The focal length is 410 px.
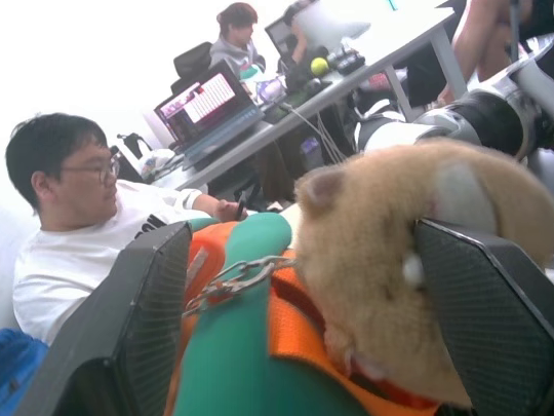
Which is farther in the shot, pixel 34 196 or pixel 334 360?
pixel 34 196

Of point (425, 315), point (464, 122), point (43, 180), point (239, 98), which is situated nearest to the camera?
point (425, 315)

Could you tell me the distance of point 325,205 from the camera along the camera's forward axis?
120 millimetres

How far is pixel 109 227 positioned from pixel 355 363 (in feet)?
2.722

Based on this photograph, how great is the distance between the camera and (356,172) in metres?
0.123

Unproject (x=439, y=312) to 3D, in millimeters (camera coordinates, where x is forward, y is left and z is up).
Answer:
(96, -38, -25)

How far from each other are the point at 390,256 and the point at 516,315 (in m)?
0.043

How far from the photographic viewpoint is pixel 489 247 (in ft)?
0.255

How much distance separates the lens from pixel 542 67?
0.299 metres

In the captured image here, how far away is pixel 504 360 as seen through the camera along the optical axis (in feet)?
0.237

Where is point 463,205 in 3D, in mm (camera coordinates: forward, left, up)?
(111, -50, 1)

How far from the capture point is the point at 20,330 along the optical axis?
90.3 cm

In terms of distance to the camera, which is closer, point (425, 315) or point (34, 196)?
point (425, 315)

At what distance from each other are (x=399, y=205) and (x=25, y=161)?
2.932 feet

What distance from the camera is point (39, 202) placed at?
834 millimetres

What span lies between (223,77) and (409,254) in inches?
55.10

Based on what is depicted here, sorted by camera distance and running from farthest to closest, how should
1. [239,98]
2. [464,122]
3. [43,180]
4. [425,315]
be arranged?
1. [239,98]
2. [43,180]
3. [464,122]
4. [425,315]

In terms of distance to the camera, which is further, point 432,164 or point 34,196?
point 34,196

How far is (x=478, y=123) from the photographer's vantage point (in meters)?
0.302

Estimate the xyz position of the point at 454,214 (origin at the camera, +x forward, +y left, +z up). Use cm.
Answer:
(10.9, -4.7, -0.2)

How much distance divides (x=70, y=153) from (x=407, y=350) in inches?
33.80

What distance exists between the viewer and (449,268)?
9.0 centimetres

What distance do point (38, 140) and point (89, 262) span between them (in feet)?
0.903
